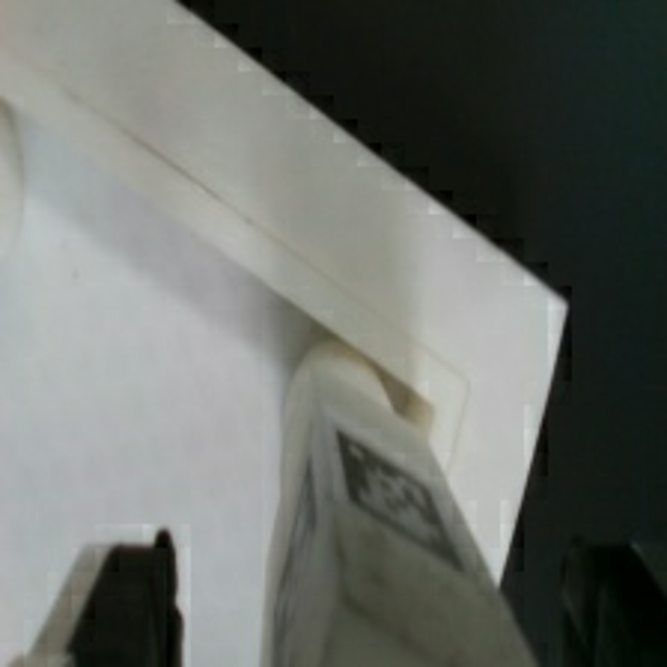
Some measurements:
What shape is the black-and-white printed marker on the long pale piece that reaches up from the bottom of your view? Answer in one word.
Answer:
Quadrilateral
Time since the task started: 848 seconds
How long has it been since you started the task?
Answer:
848 seconds
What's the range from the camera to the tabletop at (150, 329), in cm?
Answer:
14.0
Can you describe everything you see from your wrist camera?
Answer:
A flat white board with a raised border fills much of the view, with one corner pointing to the right against a dark background. A long pale piece with a black-and-white printed marker reaches up from the bottom towards the inside of that corner. Dark gripper fingers show at the bottom left and bottom right, and part of a rounded white object is at the left edge.
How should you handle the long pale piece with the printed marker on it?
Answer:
Hold it firmly by its sides and keep it steady, moving it slowly so it doesn't knock against the raised edge.
